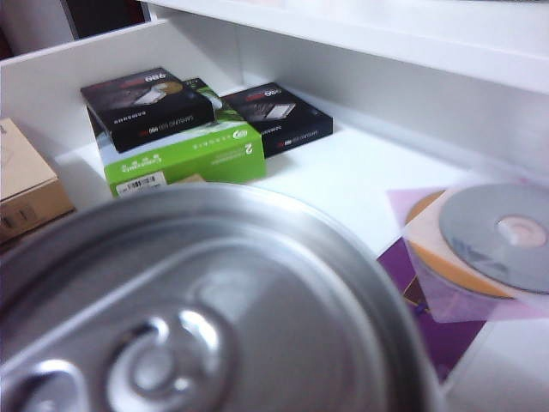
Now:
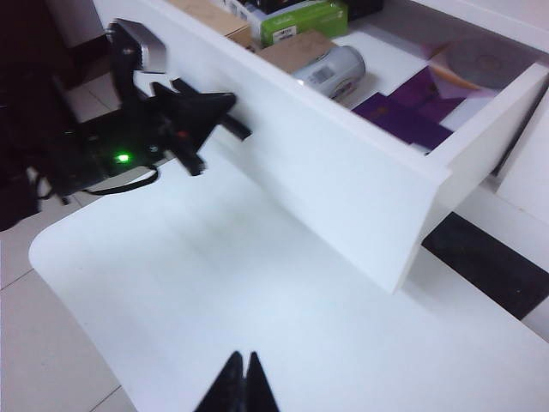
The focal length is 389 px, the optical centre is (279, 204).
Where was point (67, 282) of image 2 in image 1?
out of view
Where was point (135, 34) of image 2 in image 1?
out of view
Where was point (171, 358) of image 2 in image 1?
out of view
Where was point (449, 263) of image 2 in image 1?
out of view
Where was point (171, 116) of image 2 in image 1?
out of view
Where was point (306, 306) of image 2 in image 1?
out of view
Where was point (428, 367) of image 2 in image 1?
out of view
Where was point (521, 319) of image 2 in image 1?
out of view
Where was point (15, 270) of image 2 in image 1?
out of view
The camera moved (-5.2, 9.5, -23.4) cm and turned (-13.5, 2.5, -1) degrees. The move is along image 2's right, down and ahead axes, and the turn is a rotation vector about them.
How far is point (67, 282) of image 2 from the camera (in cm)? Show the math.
Same point in image 1: out of view, so can't triangulate
Estimated depth ≈ 57.6 cm
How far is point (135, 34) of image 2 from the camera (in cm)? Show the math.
Same point in image 1: out of view, so can't triangulate
Estimated depth ≈ 31.4 cm
